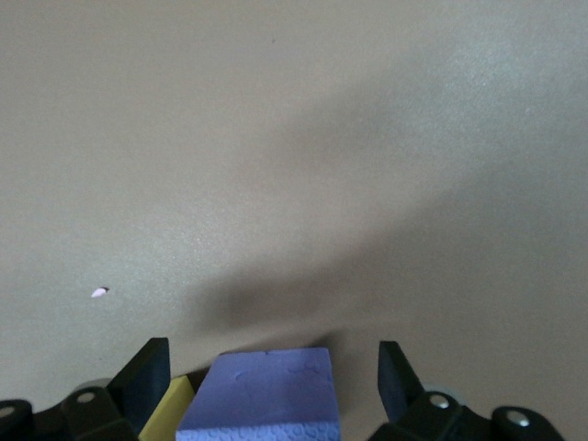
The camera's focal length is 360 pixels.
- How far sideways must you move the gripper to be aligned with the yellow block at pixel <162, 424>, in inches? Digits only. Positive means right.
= -1.9
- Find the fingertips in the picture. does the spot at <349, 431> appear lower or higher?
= lower
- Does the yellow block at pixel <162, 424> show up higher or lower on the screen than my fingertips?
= lower
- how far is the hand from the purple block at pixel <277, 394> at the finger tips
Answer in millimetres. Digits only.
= 21
